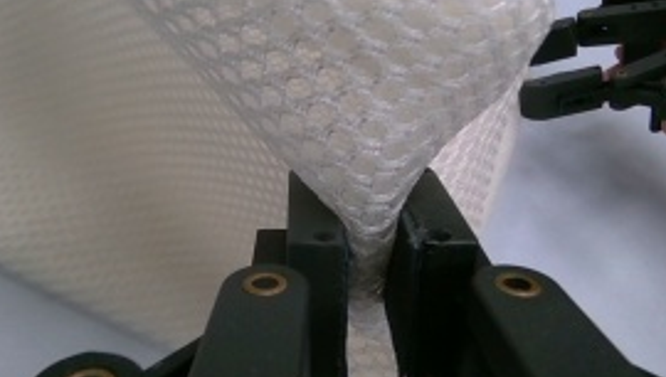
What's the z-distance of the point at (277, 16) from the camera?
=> 89 millimeters
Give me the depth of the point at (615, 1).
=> 318 millimeters
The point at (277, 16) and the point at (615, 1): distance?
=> 297 millimeters
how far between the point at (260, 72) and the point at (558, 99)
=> 231 millimeters
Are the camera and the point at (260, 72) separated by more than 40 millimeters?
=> Yes
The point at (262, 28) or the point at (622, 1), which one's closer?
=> The point at (262, 28)
